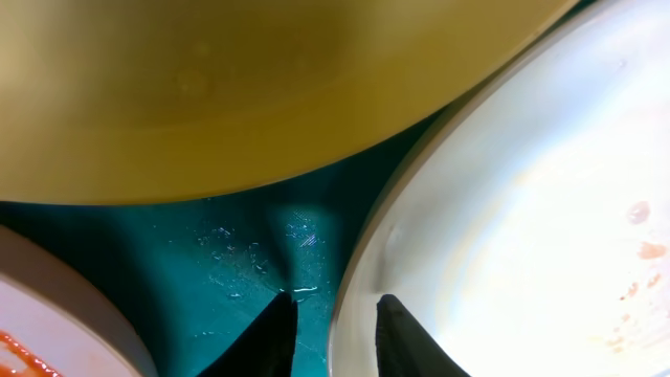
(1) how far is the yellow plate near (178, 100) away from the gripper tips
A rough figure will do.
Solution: I estimate 0.07 m.
